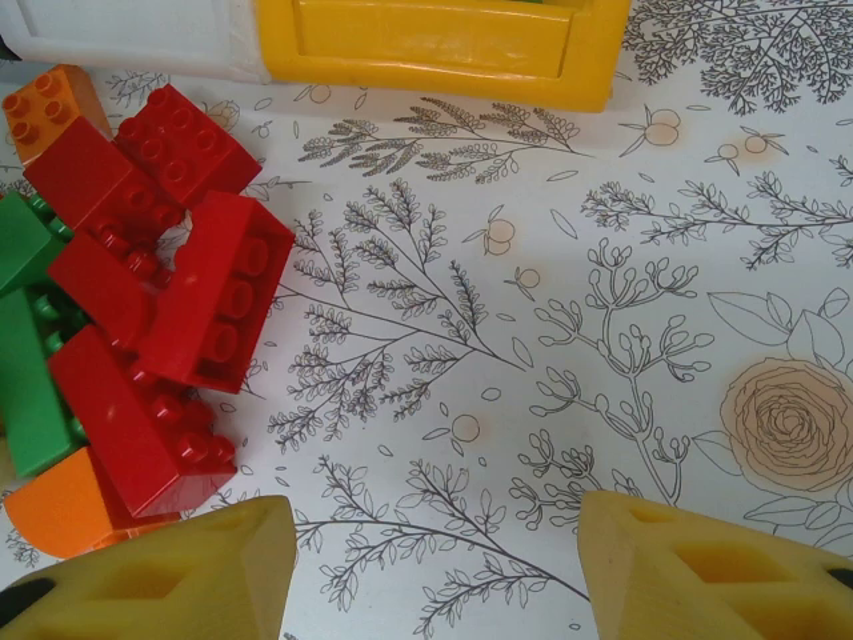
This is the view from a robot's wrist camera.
**which way do i move the gripper sideways to get away from the orange lego at pixel column 43, row 107?**
Right.

**Which item is farther from the fingertips of the robot's gripper, the small red lego at pixel column 155, row 446 or the green brick at pixel column 40, row 319?**
The green brick.

**Would the fingertips overshoot the level of the orange lego at pixel column 43, row 107 were the gripper moved 9 cm forward along its axis? Yes or no?**
No.

**Which way does the orange lego at pixel column 43, row 107 have to go in the picture to reach the small red lego at pixel column 155, row 446? Up or down?**
Down.

